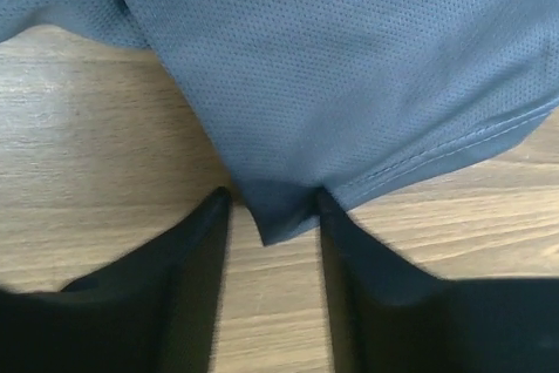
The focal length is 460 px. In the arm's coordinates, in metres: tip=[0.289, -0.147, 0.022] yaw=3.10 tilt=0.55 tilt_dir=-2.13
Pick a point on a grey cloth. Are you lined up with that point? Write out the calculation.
Grey cloth: pixel (366, 20)
Spot straight below the gripper: (270, 198)
Offset right in the image ≈ 0.025 m
Offset up in the image ≈ 0.057 m
Image right, in the arm's axes = (cos(yaw), sin(yaw)) = (cos(3.10), sin(3.10)) = (-0.999, 0.042)
Image up, in the arm's axes = (-sin(yaw), cos(yaw)) = (-0.042, -0.999)
Move = offset right · image right + offset up · image up = 0.025 · (-0.999, 0.042) + 0.057 · (-0.042, -0.999) = (-0.027, -0.056) m
New position = tip + move = (0.289, -0.147) + (-0.027, -0.056) = (0.262, -0.203) m
Length of the move = √((-0.027)² + (-0.056)²) = 0.062 m
Lined up (within 0.02 m)? 0.062 ≥ 0.02, so no
